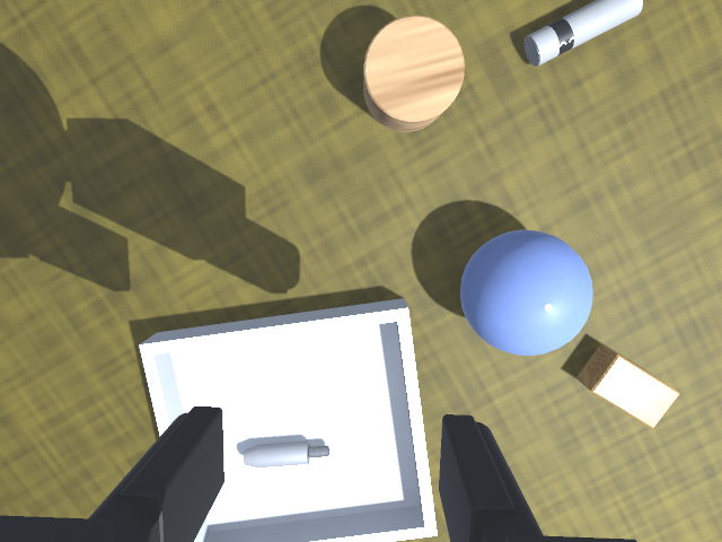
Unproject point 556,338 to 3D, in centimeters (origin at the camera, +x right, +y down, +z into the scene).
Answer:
(8.0, 2.8, 19.1)

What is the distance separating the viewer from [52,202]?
233 mm

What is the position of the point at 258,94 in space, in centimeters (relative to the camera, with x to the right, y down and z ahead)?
(-4.9, -8.5, 22.5)

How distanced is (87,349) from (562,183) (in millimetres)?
260

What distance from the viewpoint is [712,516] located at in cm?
26.3

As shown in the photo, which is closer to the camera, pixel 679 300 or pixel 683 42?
pixel 683 42

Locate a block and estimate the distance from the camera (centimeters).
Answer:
(627, 386), 23.1 centimeters

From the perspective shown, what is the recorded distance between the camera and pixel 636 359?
0.25m

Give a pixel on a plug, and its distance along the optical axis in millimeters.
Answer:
(282, 454), 241 millimeters

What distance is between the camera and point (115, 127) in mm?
227

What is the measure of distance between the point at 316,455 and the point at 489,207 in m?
0.16

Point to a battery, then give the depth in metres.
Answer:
(578, 28), 0.207 metres

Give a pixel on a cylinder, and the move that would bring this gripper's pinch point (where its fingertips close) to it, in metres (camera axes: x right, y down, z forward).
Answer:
[412, 72], offset (0.030, -0.134, 0.053)

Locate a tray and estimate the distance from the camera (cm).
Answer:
(313,407), 24.8 cm

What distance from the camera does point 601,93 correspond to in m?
0.23

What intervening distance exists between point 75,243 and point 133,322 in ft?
0.16

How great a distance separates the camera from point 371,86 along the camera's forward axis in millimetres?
191

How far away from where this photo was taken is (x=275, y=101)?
22.5 cm

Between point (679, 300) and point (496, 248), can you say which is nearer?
point (496, 248)

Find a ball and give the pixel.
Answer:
(526,293)

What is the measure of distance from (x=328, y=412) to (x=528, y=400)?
0.11 metres

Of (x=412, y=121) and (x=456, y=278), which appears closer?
(x=412, y=121)

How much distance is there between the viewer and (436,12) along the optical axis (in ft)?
0.72
